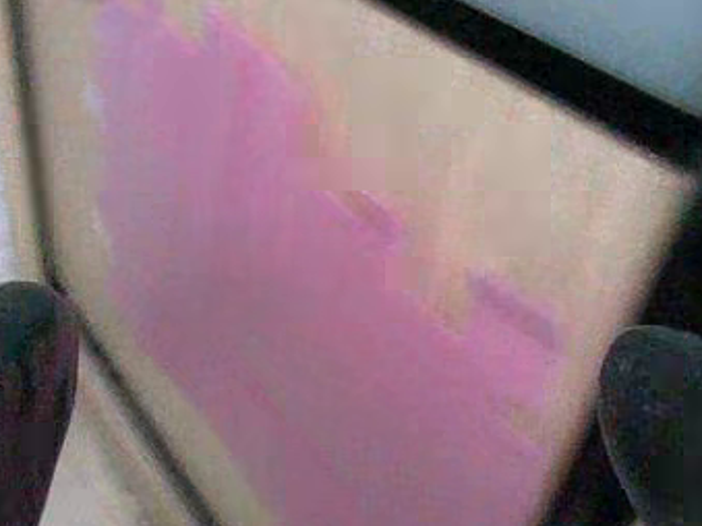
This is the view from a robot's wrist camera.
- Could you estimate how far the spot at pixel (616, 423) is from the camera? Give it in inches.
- Depth: 4.0 inches.
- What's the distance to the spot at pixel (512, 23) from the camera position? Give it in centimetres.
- 37.0 centimetres from the camera.
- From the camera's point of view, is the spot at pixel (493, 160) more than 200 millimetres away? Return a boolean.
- true
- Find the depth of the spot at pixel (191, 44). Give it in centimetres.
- Depth: 60.9 centimetres.
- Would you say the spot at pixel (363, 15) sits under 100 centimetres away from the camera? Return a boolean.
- true
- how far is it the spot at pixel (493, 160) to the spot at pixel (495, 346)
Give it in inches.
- About 3.5 inches apart.
